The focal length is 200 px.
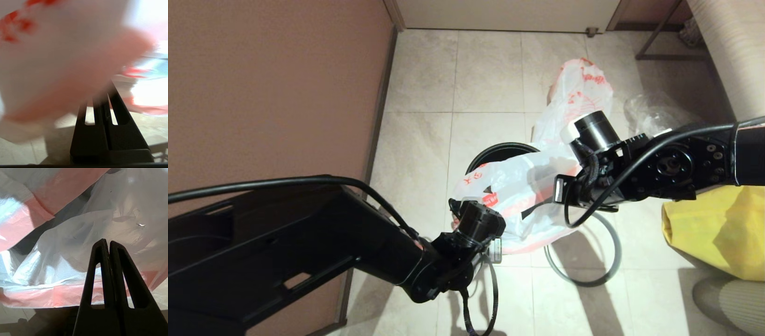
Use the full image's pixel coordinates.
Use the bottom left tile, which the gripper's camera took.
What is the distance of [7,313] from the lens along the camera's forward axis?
70.2 cm

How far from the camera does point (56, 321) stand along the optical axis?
0.704 metres

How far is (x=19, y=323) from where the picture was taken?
725 millimetres

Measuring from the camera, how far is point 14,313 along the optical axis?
0.700 meters

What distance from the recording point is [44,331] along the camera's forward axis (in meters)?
0.738
